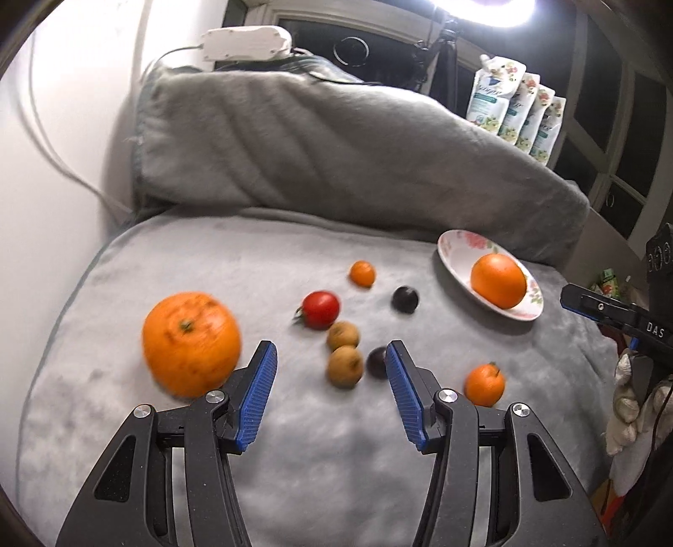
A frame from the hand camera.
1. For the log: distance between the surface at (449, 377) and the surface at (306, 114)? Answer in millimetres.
It's about 309 mm.
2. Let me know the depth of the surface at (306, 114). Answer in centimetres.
Roughly 24.9 cm from the viewpoint.
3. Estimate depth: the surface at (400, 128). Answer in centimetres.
Looks like 25.9 cm.
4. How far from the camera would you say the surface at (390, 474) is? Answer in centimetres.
The camera is 13.2 cm from the surface at (390, 474).
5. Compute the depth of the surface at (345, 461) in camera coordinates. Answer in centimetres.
I'd estimate 13.7 cm.
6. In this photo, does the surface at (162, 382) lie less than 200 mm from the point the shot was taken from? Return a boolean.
True
